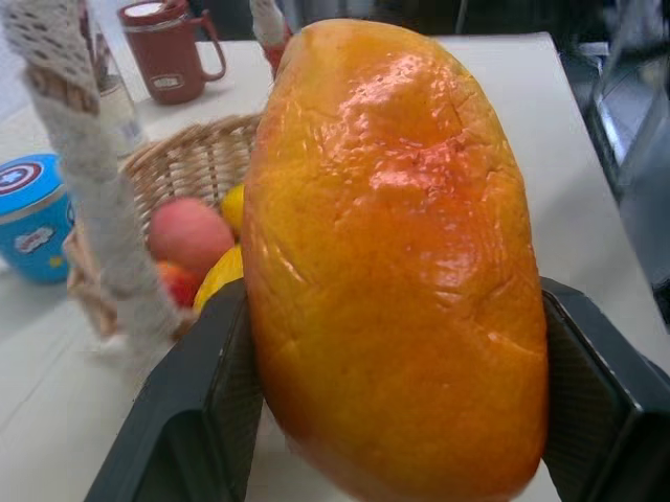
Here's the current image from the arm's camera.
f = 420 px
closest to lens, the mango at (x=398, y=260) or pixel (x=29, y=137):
mango at (x=398, y=260)
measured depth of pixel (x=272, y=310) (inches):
2.6
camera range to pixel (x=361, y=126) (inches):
2.8
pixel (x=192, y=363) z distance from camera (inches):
2.5
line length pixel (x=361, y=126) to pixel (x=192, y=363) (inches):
1.9
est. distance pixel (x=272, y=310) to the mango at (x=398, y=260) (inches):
0.9
